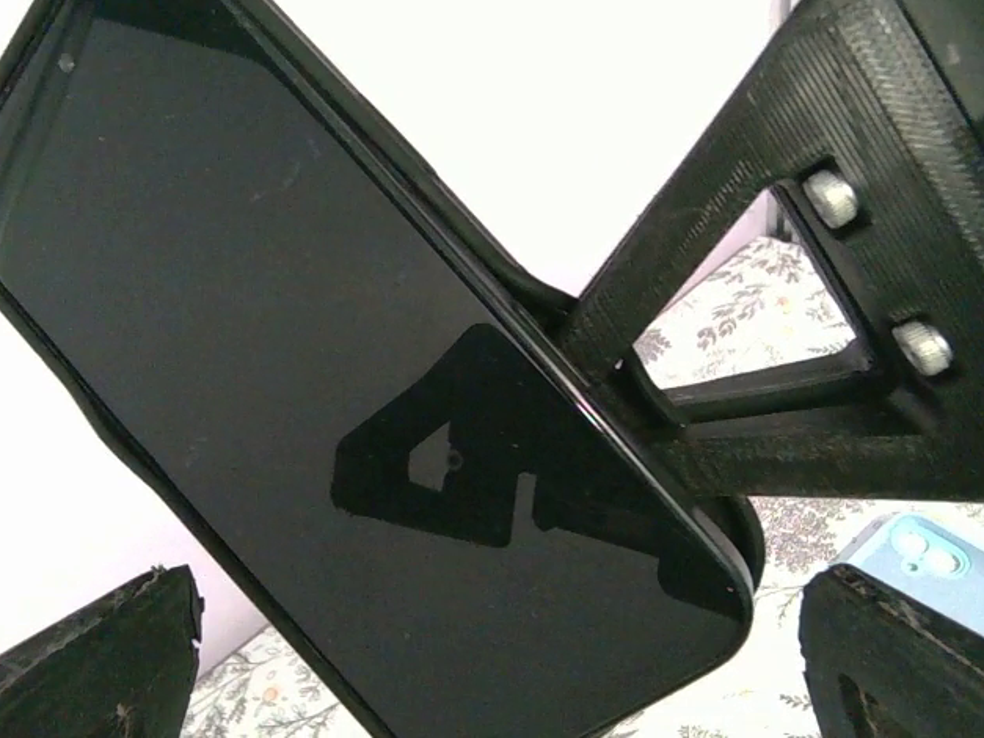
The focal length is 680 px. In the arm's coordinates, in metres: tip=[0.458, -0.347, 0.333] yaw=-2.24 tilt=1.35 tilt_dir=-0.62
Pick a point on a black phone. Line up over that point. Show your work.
Black phone: pixel (298, 357)
Where the gripper would land: (529, 678)
Offset right in the image ≈ -0.025 m
Offset up in the image ≈ 0.032 m
Image right, in the arm's axes = (cos(yaw), sin(yaw)) = (cos(-2.24), sin(-2.24)) = (-0.620, -0.784)
Image up, in the arm's axes = (-sin(yaw), cos(yaw)) = (0.784, -0.620)
Move = offset right × image right + offset up × image up = -0.025 × (-0.620, -0.784) + 0.032 × (0.784, -0.620) = (0.041, 0.000) m
Target = tip + move = (0.458, -0.347) + (0.041, 0.000) = (0.499, -0.347) m
Distance to move = √(0.041² + 0.000²) = 0.041 m
Lined up to begin with (within 0.02 m)? 0.041 ≥ 0.02, so no
